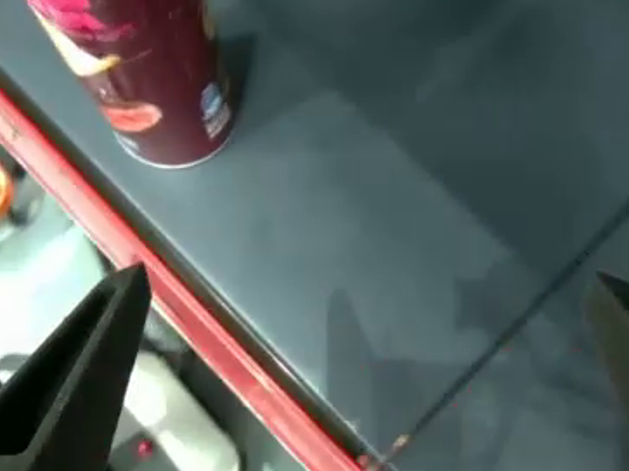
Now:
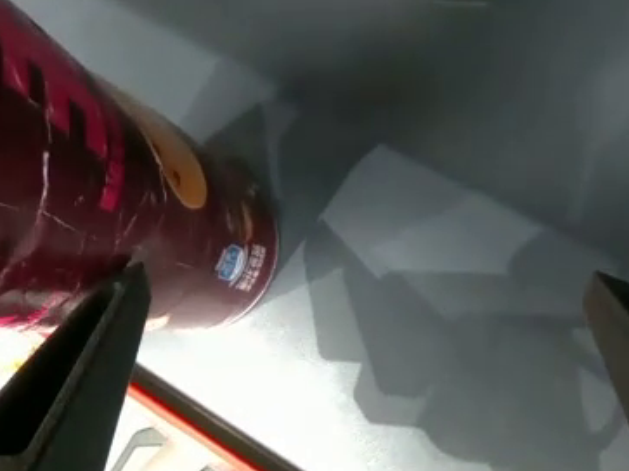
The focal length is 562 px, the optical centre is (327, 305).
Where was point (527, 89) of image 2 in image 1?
[397, 44]
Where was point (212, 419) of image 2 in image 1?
[114, 200]
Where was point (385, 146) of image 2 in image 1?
[296, 51]
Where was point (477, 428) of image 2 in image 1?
[300, 245]
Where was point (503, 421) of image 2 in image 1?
[319, 244]
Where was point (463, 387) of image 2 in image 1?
[299, 216]
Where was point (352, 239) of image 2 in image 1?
[255, 103]
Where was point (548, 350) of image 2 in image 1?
[361, 206]
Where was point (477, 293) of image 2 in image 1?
[327, 159]
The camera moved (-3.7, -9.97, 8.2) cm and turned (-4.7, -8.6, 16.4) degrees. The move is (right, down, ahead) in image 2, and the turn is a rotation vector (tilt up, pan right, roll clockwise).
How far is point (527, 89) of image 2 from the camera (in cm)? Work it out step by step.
Same point in image 1: (397, 44)
Lens distortion: small
Corrected for the turn = (397, 44) rotated by (4.7, 8.6, -16.4) degrees = (399, -42)
Disparity in y = -42 − 89 = -131 px
Pixels from centre = -42 − 305 = -347 px
Depth = (focal length × move down − pixels from centre × move ahead) / disparity = (562 × (-9.97) − (-347) × 8.2) / (-131) = (-5603.14 − (-2845.4)) / (-131) = -2757.74 / (-131) = 21.1 cm
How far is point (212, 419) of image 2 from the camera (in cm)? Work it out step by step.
Same point in image 1: (114, 200)
Lens distortion: small
Corrected for the turn = (114, 200) rotated by (4.7, 8.6, -16.4) degrees = (176, 209)
Disparity in y = 209 − 419 = -210 px
Pixels from centre = 209 − 305 = -96 px
Depth = (focal length × move down − pixels from centre × move ahead) / disparity = (562 × (-9.97) − (-96) × 8.2) / (-210) = (-5603.14 − (-787.2)) / (-210) = -4815.94 / (-210) = 22.9 cm
